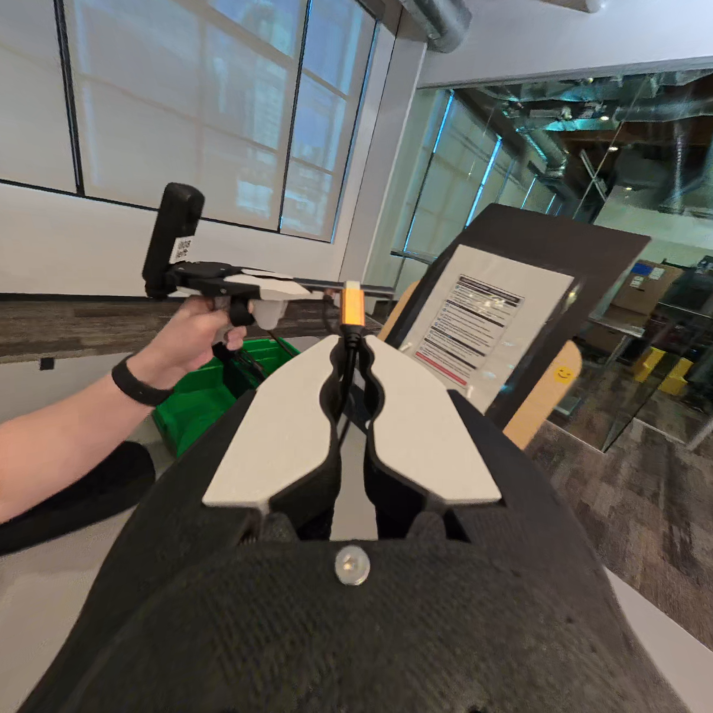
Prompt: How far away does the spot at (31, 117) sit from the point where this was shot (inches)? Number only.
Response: 71.3

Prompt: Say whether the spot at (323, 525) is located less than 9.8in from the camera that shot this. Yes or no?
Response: no

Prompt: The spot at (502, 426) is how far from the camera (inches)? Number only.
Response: 18.7

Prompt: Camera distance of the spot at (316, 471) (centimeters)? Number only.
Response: 7.0

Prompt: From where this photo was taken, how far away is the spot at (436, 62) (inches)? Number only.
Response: 110.0

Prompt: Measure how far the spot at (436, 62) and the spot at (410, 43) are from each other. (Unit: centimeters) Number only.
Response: 31.6

